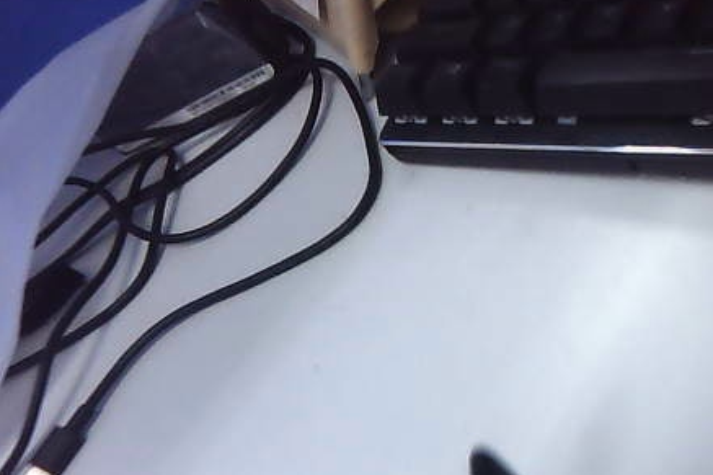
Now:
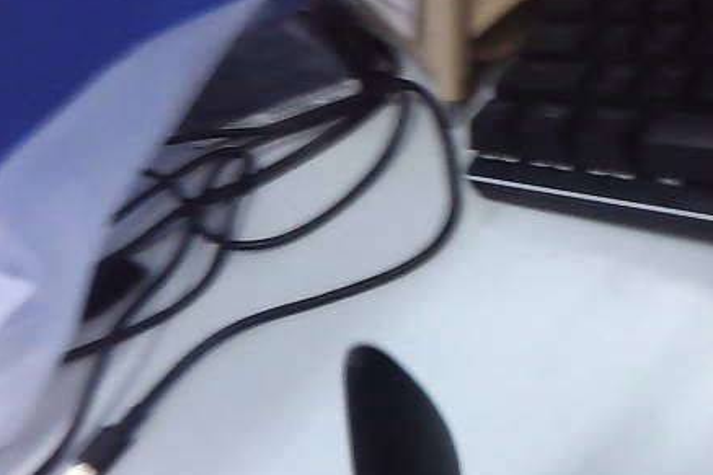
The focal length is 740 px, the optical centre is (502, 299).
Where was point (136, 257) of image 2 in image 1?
[71, 265]
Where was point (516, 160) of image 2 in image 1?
[424, 120]
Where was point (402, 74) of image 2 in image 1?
[313, 54]
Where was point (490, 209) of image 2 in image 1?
[407, 173]
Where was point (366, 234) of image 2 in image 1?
[293, 212]
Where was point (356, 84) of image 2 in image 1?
[269, 68]
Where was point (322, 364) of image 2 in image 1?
[265, 341]
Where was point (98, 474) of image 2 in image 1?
out of view
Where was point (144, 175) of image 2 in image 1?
[72, 185]
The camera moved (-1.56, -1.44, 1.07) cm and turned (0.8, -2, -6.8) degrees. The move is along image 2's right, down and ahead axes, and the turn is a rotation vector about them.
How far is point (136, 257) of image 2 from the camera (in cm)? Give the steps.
Same point in image 1: (71, 265)
Lens distortion: small
Without the rotation = (71, 265) rotated by (-0.8, 2, 6.8) degrees = (112, 228)
Shift in y = 228 - 257 = -29 px
Pixels from centre = 228 - 299 = -71 px
Depth = (focal length · move down - pixels from centre · move ahead) / shift = (740 · (-1.44) - (-71) · 1.07) / (-29) = (-1065.6 - (-75.97)) / (-29) = -989.63 / (-29) = 34.1 cm
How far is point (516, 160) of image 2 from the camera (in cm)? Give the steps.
Same point in image 1: (424, 120)
Lens distortion: small
Without the rotation = (424, 120) rotated by (-0.8, 2, 6.8) degrees = (471, 125)
Shift in x = 471 - 516 = -45 px
Pixels from centre = 471 - 502 = -31 px
Depth = (focal length · move right - pixels from centre · move ahead) / shift = (740 · (-1.56) - (-31) · 1.07) / (-45) = (-1154.4 - (-33.17)) / (-45) = -1121.23 / (-45) = 24.9 cm
